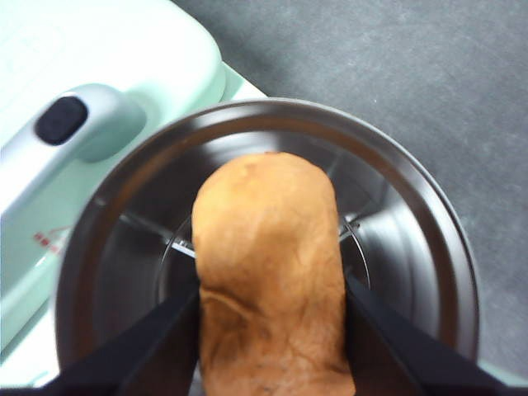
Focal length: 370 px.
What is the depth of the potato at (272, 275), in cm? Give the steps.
True span ≈ 3.7 cm
Opposite edges: (199, 281), (343, 271)
Apparent span = √((343 - 199)² + (281 - 271)²) = 144 px
Distance from the camera = focal length × true span / apparent span = 370 × 3.7 / 144 = 9.5 cm
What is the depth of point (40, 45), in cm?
19.7
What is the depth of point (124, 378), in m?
0.07
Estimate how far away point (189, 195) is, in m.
0.16
